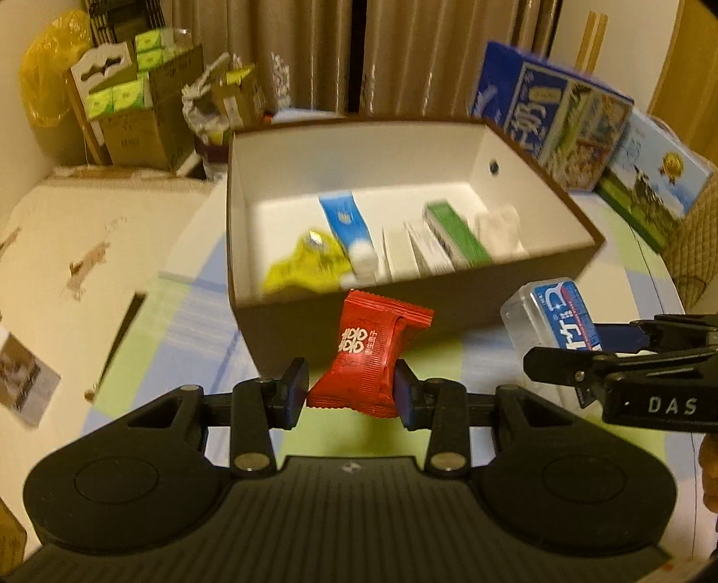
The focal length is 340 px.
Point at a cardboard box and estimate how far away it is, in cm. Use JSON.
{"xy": [566, 118], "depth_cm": 39.1}
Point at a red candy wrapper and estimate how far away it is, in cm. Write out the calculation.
Location: (377, 326)
Endpoints: (351, 407), (391, 299)
Span in pixels = √((391 − 351)² + (407 − 299)²) = 115 px
Physical span ≈ 5.6 cm
Distance = focal length × physical span / span in pixels = 340 × 5.6 / 115 = 16.6 cm
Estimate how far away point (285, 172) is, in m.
0.40
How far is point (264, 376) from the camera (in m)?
0.28
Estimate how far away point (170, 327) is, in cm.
31.1
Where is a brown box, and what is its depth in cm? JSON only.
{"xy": [153, 138], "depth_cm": 89.2}
